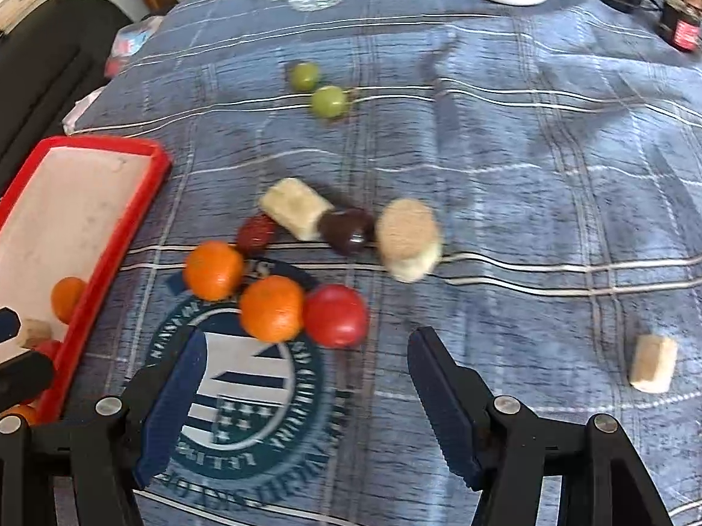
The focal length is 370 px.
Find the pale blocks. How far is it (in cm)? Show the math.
Pixel: (295, 207)
Edges: (270, 187), (318, 224)
Size in the image = sqrt((318 - 270)**2 + (224 - 187)**2) = 61 px
True size ~ 3.6 cm
Depth = focal length * true size / size in the image = 370 * 3.6 / 61 = 21.8 cm
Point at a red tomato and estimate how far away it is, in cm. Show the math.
Pixel: (336, 316)
Edges: (303, 316), (369, 316)
Size in the image = 369 - 303 = 66 px
True size ~ 3.3 cm
Depth = focal length * true size / size in the image = 370 * 3.3 / 66 = 18.5 cm
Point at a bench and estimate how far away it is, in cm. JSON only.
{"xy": [567, 195], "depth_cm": 18.8}
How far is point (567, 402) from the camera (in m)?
0.135
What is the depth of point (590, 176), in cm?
18.8
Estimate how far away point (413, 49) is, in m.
0.277
